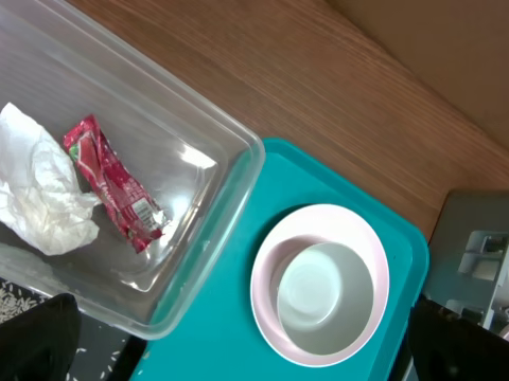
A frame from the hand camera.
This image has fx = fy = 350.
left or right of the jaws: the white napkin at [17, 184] Left.
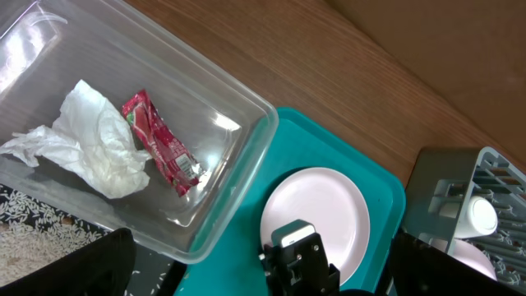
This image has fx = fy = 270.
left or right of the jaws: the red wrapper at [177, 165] Left.
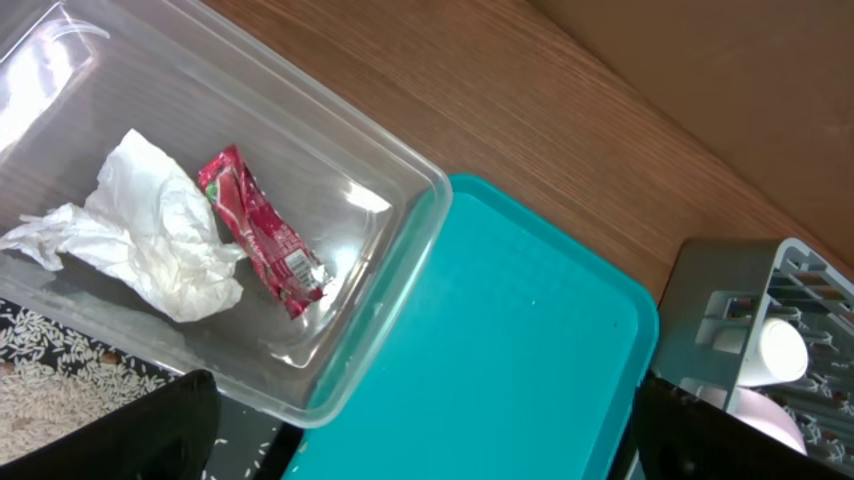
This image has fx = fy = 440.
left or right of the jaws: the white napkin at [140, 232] Left.
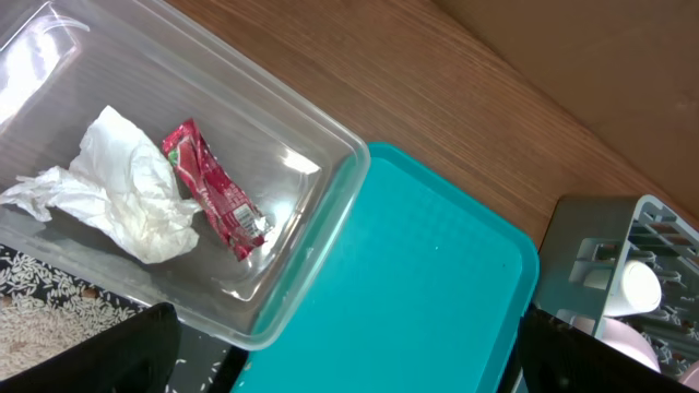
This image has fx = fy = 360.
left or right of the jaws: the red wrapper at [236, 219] Left.
